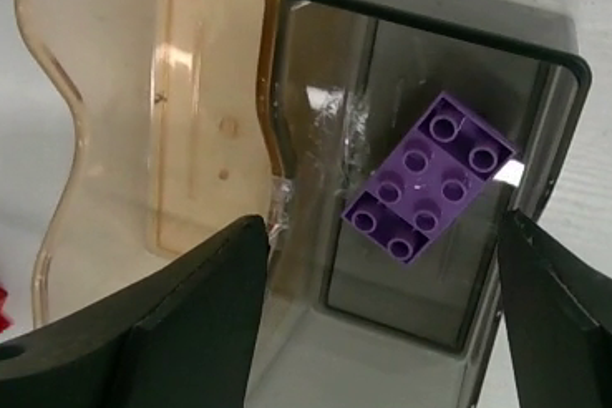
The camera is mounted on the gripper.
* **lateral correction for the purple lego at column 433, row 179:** right
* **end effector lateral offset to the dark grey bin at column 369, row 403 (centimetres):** left by 0.8
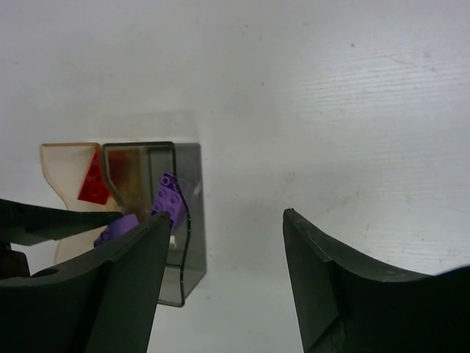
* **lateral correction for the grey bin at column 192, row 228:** left
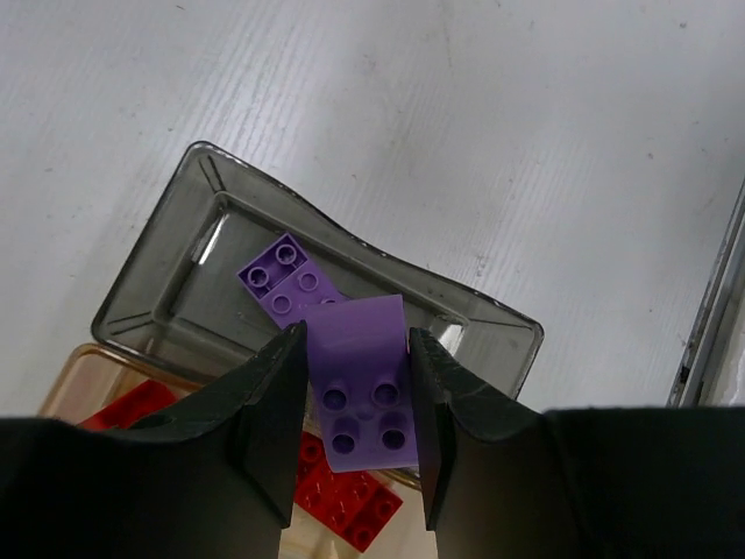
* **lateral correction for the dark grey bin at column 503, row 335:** right
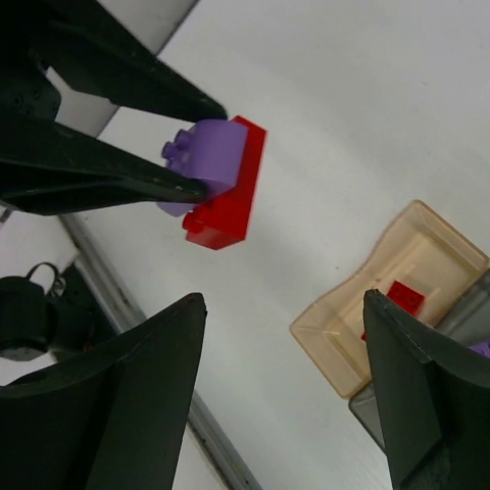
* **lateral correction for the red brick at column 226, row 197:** left
